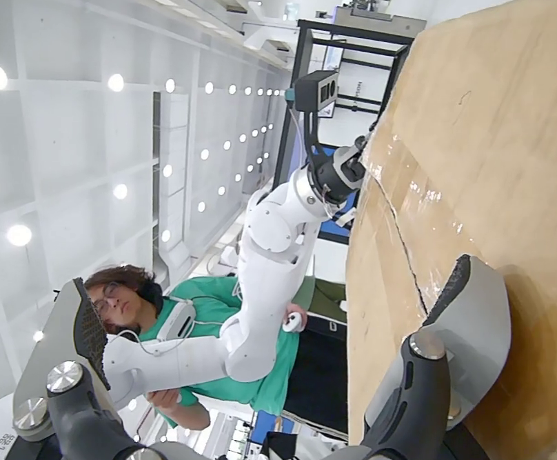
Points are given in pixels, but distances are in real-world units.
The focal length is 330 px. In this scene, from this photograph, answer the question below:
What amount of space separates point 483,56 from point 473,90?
1.5cm

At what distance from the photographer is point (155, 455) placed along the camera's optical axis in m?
0.057

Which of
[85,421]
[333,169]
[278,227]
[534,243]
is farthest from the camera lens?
[278,227]

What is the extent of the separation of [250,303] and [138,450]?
520 mm

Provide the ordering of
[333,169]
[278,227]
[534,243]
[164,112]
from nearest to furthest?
1. [534,243]
2. [333,169]
3. [278,227]
4. [164,112]

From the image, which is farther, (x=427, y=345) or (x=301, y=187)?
(x=301, y=187)

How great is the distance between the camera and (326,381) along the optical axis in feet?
3.086

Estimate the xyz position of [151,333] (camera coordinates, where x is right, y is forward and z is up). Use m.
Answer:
(-0.399, 0.982, -0.318)

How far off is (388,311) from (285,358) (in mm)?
815

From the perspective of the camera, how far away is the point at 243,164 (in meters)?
6.546

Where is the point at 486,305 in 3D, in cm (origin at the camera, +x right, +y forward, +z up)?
(5.1, 8.0, -1.9)

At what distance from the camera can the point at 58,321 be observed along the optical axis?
9.4 centimetres

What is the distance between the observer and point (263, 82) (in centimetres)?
634.1

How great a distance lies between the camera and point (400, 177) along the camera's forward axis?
228 millimetres

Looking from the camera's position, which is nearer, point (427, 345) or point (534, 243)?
point (427, 345)

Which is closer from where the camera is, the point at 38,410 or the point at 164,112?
the point at 38,410

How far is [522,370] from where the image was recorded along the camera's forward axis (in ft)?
0.281

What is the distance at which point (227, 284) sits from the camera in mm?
1133

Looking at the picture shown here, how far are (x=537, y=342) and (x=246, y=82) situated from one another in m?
6.804

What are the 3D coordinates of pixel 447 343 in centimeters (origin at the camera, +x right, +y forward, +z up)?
(4.1, 7.9, -2.8)

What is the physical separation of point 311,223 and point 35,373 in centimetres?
39.7

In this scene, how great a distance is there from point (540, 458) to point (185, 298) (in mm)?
1082

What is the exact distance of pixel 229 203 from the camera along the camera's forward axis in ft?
21.602
